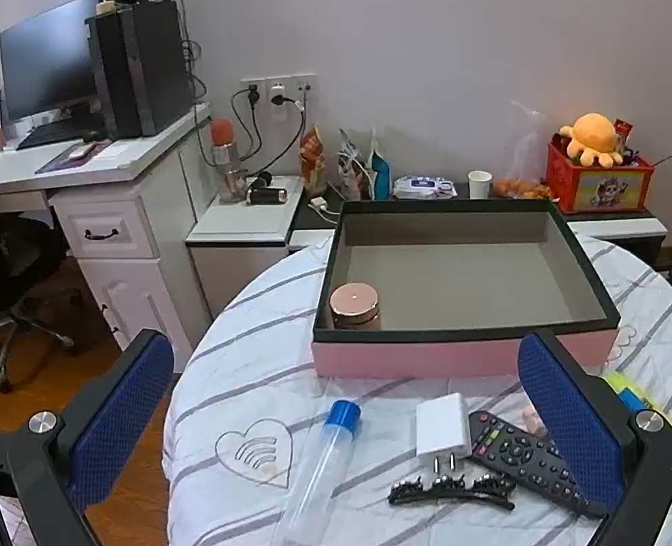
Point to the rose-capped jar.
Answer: x=353, y=306
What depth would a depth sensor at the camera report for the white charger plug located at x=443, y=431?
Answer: Around 29.5 cm
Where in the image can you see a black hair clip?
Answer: x=451, y=490
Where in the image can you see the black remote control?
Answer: x=531, y=464
